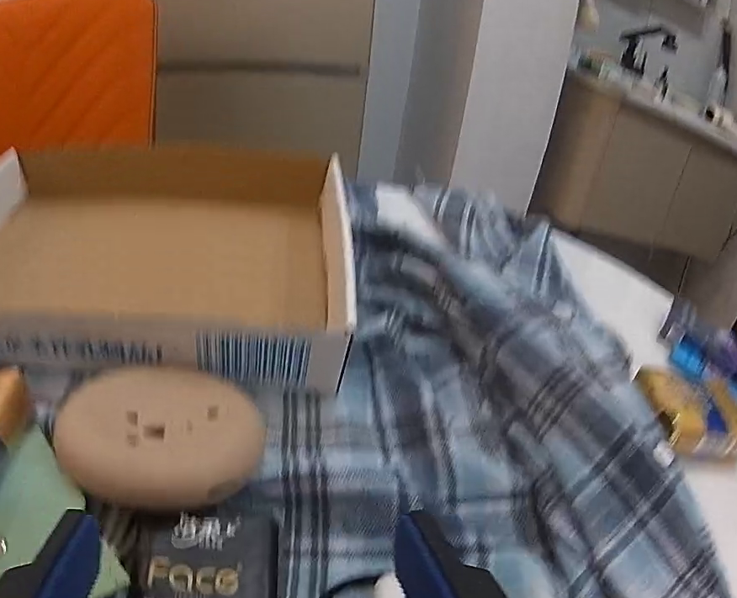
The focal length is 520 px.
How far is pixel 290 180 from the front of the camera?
354 mm

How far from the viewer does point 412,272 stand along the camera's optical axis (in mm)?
294

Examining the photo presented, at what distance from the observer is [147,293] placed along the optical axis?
26.4cm

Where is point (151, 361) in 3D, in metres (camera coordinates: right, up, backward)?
(-0.094, -0.026, -0.210)

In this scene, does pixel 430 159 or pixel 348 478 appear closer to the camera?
pixel 348 478

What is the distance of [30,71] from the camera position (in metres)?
0.505

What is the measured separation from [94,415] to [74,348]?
0.172ft

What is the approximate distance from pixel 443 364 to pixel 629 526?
0.123 m

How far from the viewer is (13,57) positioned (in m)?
0.496

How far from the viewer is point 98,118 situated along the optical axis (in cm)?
52.3

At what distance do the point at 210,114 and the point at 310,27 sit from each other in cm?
26.9

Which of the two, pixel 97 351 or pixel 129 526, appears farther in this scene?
pixel 97 351

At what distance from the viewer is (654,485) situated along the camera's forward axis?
0.185 m

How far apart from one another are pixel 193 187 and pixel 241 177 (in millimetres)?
36

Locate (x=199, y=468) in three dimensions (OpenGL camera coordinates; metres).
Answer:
(-0.054, -0.055, -0.156)

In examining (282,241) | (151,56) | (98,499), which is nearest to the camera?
(98,499)

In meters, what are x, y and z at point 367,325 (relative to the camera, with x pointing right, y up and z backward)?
(-0.001, -0.014, -0.272)

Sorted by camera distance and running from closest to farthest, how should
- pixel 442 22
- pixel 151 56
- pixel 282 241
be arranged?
1. pixel 282 241
2. pixel 151 56
3. pixel 442 22

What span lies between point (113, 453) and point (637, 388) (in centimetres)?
26.0

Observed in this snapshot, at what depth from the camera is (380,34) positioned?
1.406 m

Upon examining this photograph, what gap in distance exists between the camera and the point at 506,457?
22.2cm

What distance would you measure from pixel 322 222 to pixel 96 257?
0.152 meters
